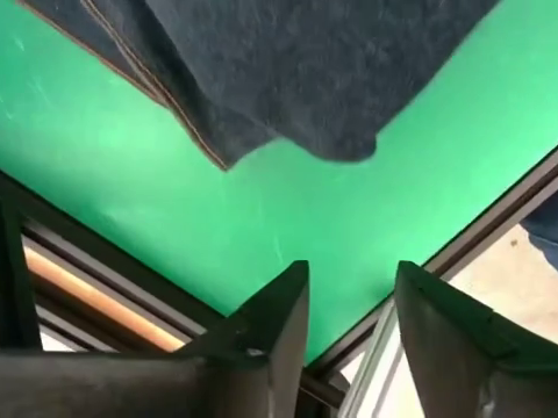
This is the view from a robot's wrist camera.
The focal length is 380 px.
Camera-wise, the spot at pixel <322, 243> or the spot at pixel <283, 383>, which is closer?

the spot at pixel <283, 383>

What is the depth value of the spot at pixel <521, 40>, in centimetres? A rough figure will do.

18 cm

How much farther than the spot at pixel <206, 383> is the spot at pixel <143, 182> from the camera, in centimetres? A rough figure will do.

19 cm

